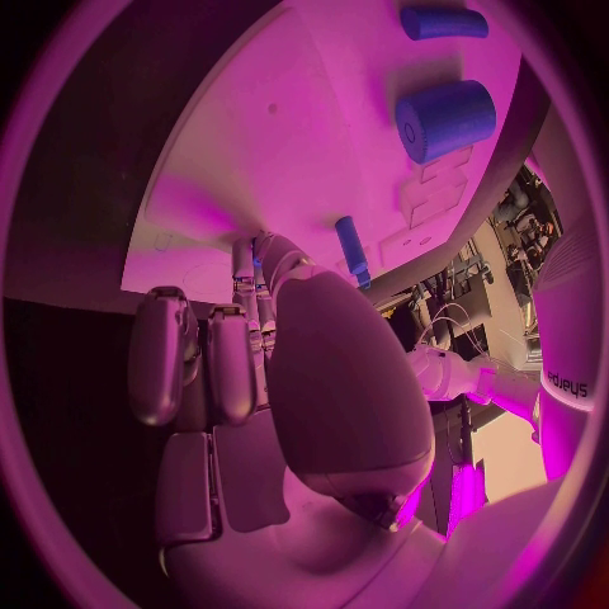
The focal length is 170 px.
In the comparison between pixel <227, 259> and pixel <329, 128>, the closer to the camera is pixel <329, 128>.
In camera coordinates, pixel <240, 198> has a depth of 9.9 centimeters.
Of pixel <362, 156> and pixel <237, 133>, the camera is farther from pixel <362, 156>.
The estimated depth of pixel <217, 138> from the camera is 6.4 centimeters.
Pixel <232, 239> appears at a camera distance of 12.5 centimeters.
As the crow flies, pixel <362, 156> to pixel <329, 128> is 3.4 centimeters.
